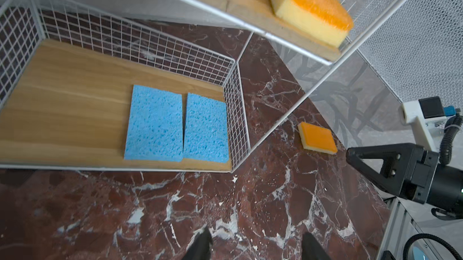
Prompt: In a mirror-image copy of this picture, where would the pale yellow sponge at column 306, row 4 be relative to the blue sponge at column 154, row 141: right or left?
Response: left

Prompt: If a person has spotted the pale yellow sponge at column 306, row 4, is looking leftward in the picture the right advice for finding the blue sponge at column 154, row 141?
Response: yes

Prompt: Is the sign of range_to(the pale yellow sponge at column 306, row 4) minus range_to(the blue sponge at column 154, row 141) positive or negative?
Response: negative

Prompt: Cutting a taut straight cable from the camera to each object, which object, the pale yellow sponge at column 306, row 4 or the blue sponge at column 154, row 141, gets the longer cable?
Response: the blue sponge

